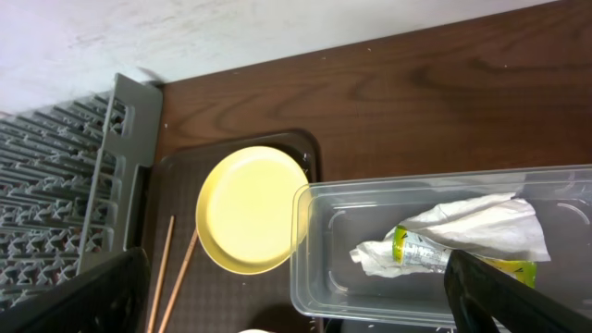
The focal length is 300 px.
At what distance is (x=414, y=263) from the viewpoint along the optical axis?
338 millimetres

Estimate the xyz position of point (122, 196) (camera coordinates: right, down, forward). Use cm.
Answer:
(-28.0, 5.2, 49.0)

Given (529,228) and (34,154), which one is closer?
(529,228)

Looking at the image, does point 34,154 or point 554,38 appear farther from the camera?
point 34,154

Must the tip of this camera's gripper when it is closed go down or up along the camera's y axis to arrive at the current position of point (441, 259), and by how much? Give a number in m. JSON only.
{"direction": "down", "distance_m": 0.066}

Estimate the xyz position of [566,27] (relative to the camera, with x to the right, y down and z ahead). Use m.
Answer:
(0.353, -0.178, 0.385)

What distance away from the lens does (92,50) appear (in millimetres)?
515

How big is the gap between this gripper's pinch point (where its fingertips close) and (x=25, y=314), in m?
0.064

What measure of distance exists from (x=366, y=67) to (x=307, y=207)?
0.834ft

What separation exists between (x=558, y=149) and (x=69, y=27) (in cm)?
69.6

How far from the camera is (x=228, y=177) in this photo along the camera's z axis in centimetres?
48.0

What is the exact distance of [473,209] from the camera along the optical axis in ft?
1.115

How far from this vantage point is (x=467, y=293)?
0.083m

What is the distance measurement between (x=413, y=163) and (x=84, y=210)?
0.579 metres

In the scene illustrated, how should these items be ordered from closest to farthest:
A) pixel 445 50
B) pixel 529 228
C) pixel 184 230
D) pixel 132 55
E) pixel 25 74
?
pixel 529 228, pixel 445 50, pixel 184 230, pixel 132 55, pixel 25 74

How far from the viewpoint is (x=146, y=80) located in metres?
0.602

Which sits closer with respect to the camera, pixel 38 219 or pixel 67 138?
pixel 67 138

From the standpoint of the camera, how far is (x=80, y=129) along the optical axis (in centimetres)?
53.0

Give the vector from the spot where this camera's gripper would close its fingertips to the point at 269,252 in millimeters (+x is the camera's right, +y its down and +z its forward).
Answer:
(-33, 89, 328)

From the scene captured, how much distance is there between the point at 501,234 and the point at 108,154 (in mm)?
550

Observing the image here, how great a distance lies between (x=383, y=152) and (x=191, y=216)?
0.315 m

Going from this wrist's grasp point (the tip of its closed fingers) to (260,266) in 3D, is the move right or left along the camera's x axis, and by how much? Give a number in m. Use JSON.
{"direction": "left", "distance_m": 0.046}

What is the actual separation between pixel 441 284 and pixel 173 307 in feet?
1.234

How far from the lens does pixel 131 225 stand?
0.497 m

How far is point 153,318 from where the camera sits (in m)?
0.455

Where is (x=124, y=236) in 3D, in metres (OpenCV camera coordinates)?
(-0.273, 0.115, 0.482)

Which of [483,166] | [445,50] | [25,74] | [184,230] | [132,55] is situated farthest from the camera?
[25,74]
